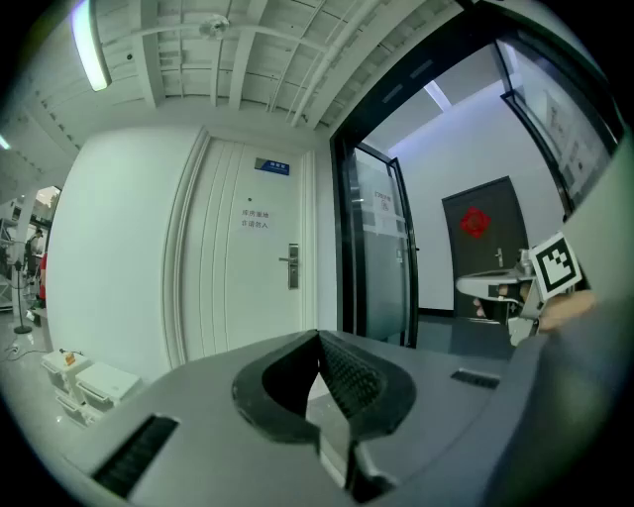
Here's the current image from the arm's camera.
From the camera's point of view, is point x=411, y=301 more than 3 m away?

Nope.

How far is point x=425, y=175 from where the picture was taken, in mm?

3427 mm.

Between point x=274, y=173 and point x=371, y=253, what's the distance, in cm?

107.6 cm.

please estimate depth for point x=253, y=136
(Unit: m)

1.096 m.

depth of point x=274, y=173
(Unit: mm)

1167 mm.

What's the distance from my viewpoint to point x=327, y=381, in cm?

8.7 cm.

